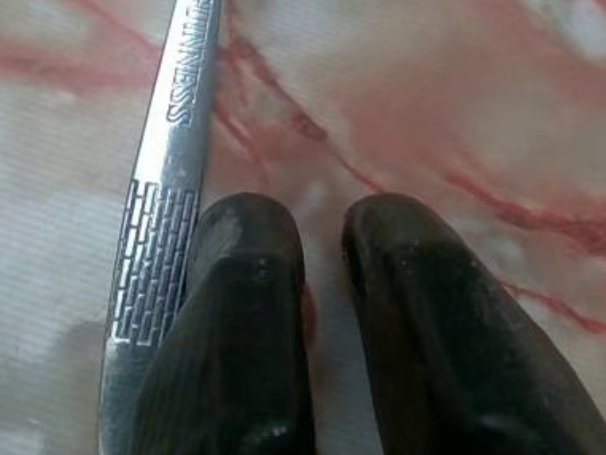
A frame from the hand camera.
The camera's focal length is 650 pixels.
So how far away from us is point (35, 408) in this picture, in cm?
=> roughly 9.2 cm
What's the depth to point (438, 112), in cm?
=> roughly 12.6 cm
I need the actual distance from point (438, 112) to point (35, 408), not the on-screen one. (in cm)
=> roughly 8.9 cm
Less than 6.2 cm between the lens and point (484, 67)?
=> no
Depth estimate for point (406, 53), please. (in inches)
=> roughly 5.0 in
